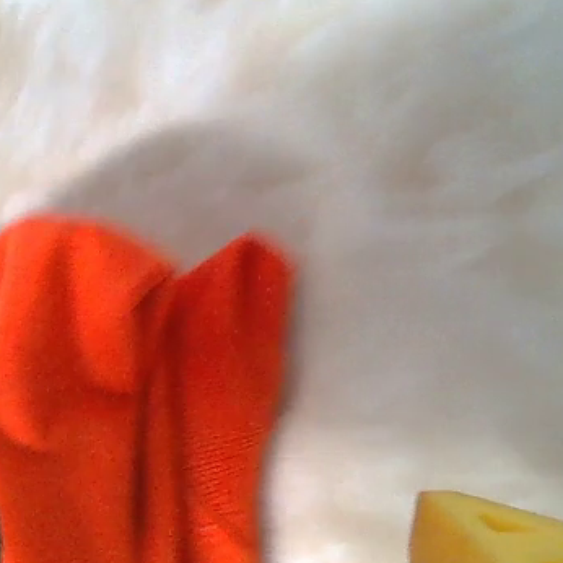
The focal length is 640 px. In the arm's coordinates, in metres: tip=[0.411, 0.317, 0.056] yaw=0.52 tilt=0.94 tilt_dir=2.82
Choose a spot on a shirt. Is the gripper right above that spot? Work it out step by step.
Shirt: pixel (54, 405)
Going straight down, the gripper lands at: (358, 492)
Gap right in the picture ≈ -0.049 m
Gap up in the picture ≈ 0.018 m
Picture right, in the arm's axes = (cos(yaw), sin(yaw)) = (cos(0.52), sin(0.52)) = (0.868, 0.497)
Picture up, in the arm's axes = (-sin(yaw), cos(yaw)) = (-0.497, 0.868)
Move = gap right × picture right + gap up × picture up = -0.049 × (0.868, 0.497) + 0.018 × (-0.497, 0.868) = (-0.051, -0.009) m
Target = tip + move = (0.411, 0.317) + (-0.051, -0.009) = (0.360, 0.308) m
Distance to move = √((-0.051)² + (-0.009)²) = 0.052 m
Lined up (within 0.02 m)? 0.052 ≥ 0.02, so no
